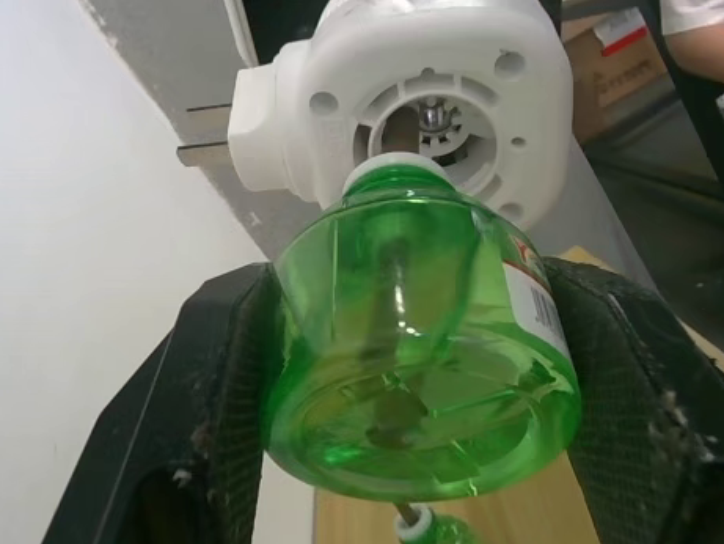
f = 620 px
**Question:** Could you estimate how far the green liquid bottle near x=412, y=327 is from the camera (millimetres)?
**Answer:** About 74 millimetres.

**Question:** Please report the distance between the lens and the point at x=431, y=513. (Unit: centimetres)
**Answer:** About 31.6 centimetres.

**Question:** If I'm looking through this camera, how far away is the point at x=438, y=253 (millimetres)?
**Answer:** About 82 millimetres.

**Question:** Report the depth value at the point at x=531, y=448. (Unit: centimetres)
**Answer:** About 8.6 centimetres.

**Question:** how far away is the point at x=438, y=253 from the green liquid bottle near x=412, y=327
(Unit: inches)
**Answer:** About 0.5 inches.

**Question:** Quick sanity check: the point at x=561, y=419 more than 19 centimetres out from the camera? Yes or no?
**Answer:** No.

